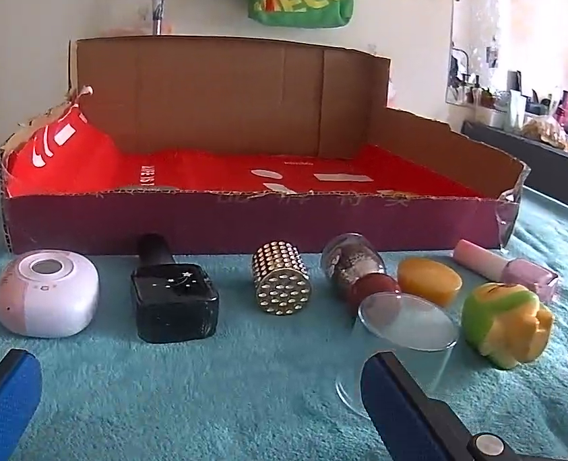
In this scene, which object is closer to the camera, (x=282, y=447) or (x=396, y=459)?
(x=396, y=459)

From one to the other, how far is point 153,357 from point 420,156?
351 mm

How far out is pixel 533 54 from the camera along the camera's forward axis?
1.468 metres

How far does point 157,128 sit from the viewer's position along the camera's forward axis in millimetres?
440

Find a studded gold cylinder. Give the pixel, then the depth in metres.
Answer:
(281, 278), 0.185 metres

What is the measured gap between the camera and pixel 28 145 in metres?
0.220

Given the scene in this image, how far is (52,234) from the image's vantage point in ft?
0.659

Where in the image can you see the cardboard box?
[249,221]

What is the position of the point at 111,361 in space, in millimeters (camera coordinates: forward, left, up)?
(141, 63, -50)

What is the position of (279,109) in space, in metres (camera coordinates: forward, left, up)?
(0.473, 0.002, 0.141)

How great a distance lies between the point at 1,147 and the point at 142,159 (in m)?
0.243

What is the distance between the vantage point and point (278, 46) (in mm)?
445

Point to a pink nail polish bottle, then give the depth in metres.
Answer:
(509, 268), 0.234 metres

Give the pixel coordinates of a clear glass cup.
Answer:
[401, 342]

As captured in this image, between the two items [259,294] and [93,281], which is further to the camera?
[259,294]

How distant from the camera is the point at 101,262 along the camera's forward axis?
8.28 inches

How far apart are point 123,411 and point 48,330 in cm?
4.9

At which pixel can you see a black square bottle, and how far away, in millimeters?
(175,302), 156 millimeters

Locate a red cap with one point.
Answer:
(373, 287)

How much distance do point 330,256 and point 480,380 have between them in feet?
0.321

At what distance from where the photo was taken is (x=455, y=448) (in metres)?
0.071

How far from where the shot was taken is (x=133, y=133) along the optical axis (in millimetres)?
433

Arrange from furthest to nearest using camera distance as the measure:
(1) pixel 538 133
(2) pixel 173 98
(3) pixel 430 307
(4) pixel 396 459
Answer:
(1) pixel 538 133
(2) pixel 173 98
(3) pixel 430 307
(4) pixel 396 459
